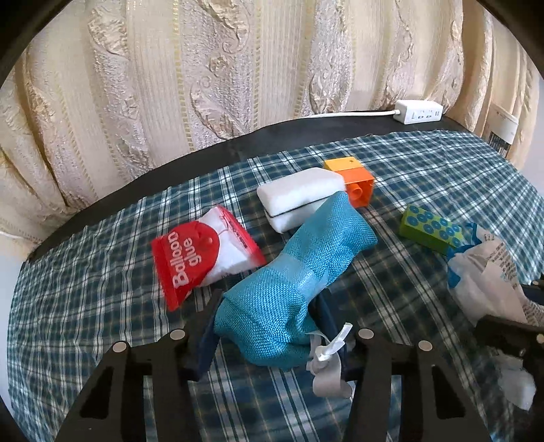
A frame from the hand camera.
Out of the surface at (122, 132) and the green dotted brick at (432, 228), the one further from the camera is the surface at (122, 132).
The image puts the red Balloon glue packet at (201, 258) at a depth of 13.7 cm.
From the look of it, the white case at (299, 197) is 14.8 cm from the camera.
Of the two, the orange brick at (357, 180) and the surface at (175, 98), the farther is the surface at (175, 98).
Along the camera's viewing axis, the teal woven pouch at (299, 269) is 10.1 cm out.
